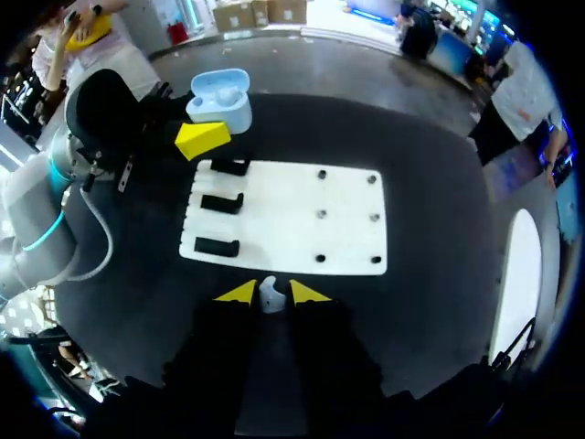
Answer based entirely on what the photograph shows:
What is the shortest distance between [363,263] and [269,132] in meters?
0.257

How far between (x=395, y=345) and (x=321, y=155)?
1.064ft

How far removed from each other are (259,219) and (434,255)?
29.0cm

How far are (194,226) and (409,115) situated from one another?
0.485 metres

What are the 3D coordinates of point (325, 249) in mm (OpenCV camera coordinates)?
(60, 48, 249)

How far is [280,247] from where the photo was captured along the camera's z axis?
253mm

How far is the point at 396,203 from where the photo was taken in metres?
0.268

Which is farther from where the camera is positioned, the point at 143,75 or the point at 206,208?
the point at 143,75

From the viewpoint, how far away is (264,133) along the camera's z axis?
12.33 inches

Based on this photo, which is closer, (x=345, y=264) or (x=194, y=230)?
(x=345, y=264)

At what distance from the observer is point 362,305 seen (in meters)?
0.228

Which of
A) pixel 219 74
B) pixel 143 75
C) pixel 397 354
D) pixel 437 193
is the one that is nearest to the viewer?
pixel 219 74

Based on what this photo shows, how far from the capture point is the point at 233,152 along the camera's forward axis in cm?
30.4

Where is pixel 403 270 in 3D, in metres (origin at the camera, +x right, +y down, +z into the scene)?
(0.183, 0.085, 0.238)

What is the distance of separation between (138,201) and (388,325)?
0.459 metres

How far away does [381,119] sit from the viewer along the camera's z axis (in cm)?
32.0

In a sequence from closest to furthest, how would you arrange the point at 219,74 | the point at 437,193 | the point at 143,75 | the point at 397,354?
the point at 219,74 < the point at 397,354 < the point at 437,193 < the point at 143,75

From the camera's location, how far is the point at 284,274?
0.245 metres

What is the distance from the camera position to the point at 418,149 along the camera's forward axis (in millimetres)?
298

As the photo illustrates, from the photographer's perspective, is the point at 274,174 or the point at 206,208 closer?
the point at 206,208

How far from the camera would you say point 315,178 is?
279 millimetres

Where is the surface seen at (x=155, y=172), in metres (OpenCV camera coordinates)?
(-0.231, -0.076, 0.299)

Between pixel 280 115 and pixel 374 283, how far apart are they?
0.321 m
